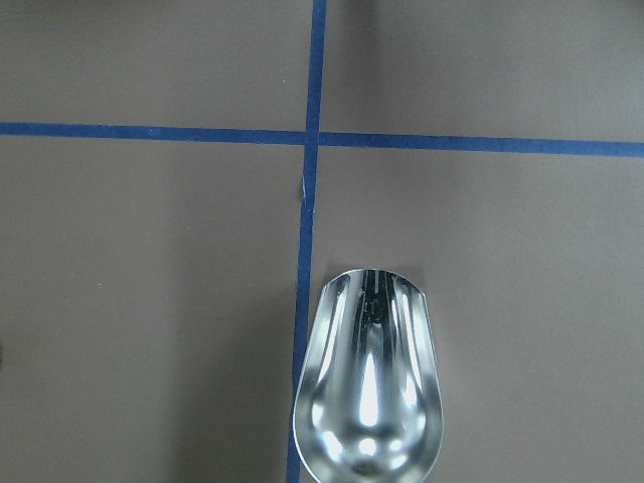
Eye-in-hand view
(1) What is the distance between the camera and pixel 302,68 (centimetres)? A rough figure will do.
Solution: 35 cm.
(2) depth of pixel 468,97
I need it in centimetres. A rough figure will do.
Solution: 34 cm.
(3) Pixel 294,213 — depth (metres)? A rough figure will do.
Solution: 0.35 m.
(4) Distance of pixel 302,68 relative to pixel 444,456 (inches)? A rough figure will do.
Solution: 12 in.
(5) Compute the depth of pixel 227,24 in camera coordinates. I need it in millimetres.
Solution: 353 mm.
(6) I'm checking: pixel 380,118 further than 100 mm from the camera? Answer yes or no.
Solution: Yes.
